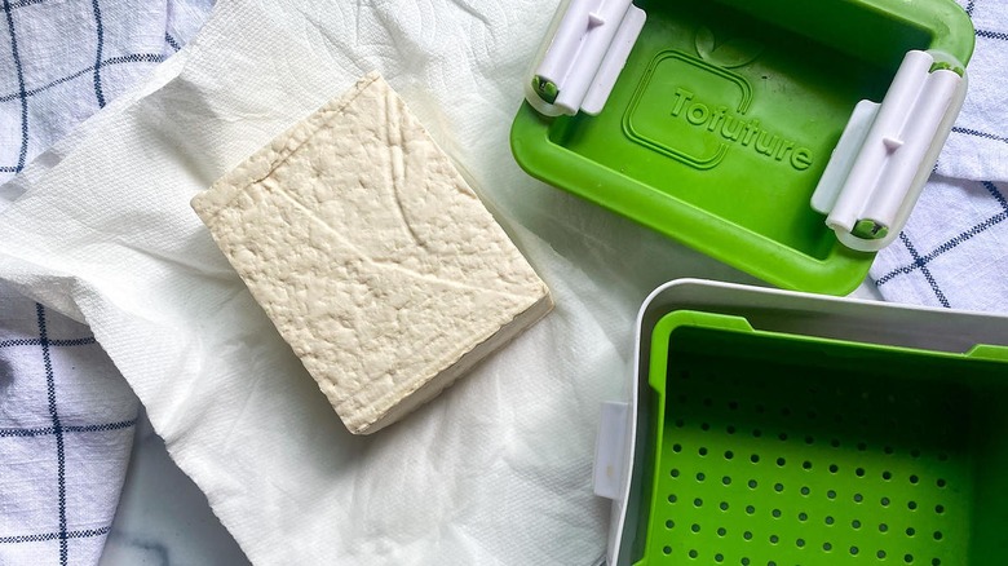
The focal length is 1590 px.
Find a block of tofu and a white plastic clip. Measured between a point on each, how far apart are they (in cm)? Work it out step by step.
Block of tofu: at (371, 255), depth ≈ 63.8 cm
White plastic clip: at (889, 151), depth ≈ 61.9 cm
Gap across the image ≈ 20.7 cm
Depth gap = 63.8 − 61.9 = 1.9 cm
Straight-line distance = √(gap across the image² + depth gap²) = √(20.7² + 1.9²) = 20.8 cm
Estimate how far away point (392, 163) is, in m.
0.638
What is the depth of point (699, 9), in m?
0.667
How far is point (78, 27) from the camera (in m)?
0.681
